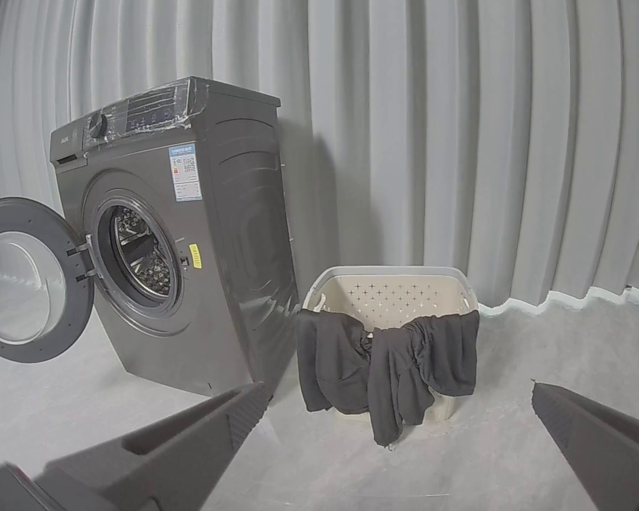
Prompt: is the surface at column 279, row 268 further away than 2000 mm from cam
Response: No.

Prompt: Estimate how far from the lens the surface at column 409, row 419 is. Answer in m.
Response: About 0.555 m.

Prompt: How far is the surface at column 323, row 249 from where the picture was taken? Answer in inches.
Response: About 46.1 in.

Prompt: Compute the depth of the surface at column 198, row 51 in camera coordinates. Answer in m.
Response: About 0.970 m.

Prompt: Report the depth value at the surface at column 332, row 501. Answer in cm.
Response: About 51.3 cm.

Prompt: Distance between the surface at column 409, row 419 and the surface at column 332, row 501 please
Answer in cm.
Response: About 25.2 cm.

